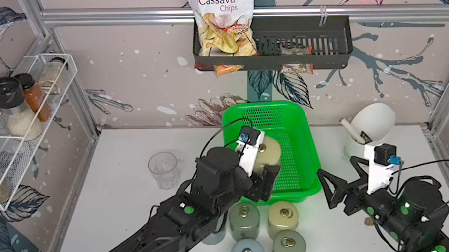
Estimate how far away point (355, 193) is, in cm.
64.6
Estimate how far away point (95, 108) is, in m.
1.211
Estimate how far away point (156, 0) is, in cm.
91.5
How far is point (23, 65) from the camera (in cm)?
87.7
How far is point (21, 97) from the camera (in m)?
0.720
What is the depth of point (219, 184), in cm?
58.7
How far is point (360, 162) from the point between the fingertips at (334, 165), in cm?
5.6
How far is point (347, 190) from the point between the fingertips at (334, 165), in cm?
9.7
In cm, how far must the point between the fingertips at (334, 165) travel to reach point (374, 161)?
11.6
